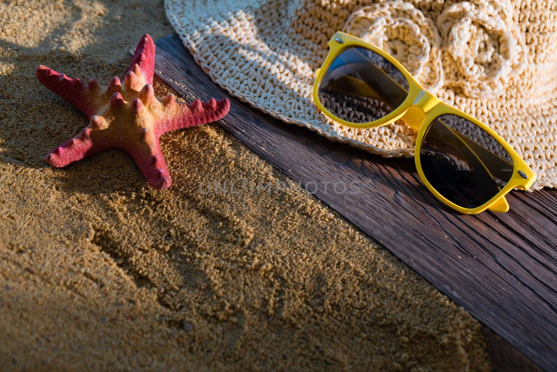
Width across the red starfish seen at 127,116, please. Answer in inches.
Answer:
4.0
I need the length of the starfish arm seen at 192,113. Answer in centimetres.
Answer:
4.0
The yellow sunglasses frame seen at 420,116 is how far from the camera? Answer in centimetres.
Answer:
36.1
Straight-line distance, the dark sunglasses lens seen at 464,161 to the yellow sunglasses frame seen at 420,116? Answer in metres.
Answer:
0.039
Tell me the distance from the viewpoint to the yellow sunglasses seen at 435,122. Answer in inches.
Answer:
13.8
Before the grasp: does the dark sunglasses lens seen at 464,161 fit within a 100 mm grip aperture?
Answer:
Yes.
